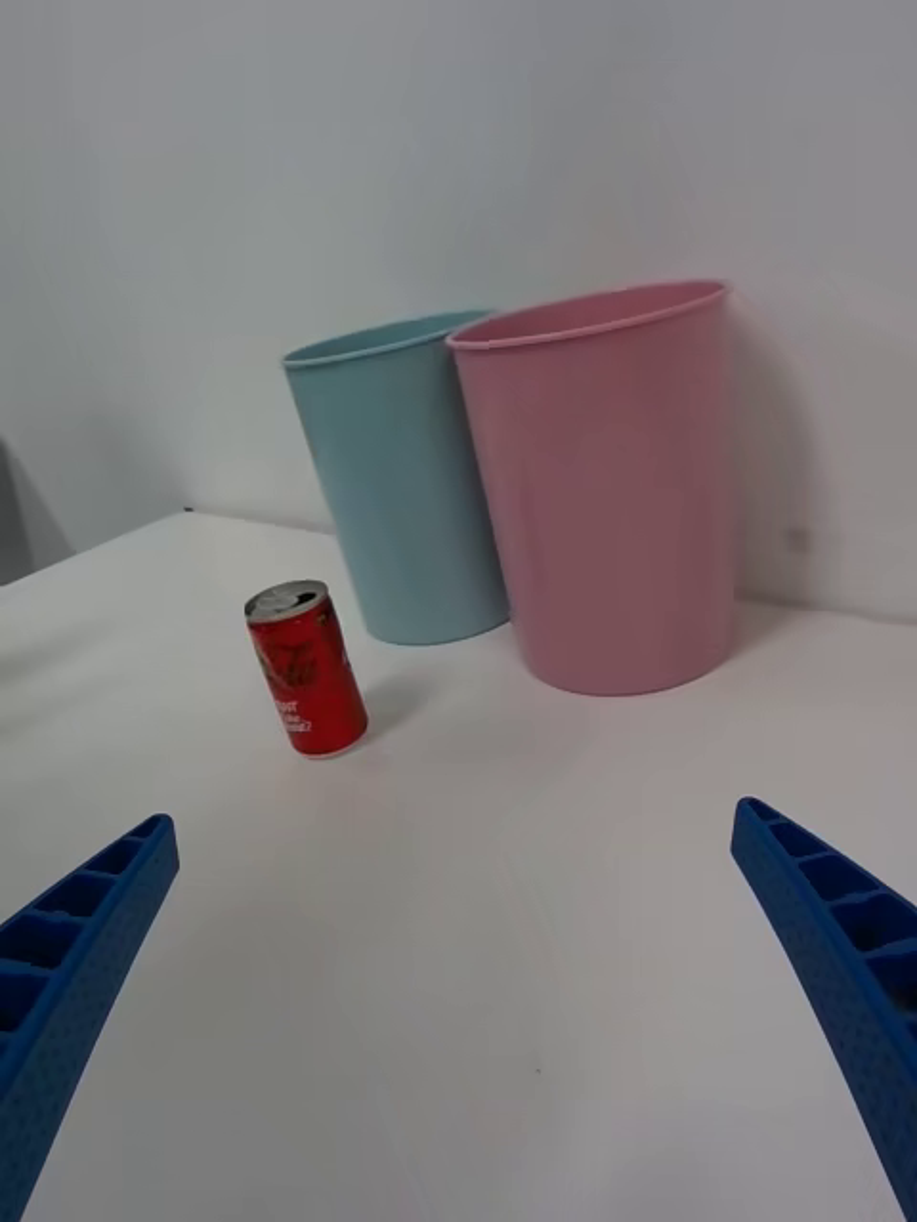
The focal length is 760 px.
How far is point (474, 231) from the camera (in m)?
0.56
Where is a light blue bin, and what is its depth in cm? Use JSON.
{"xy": [390, 440], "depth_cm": 50.3}
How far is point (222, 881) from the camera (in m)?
0.39
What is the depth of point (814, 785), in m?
0.37
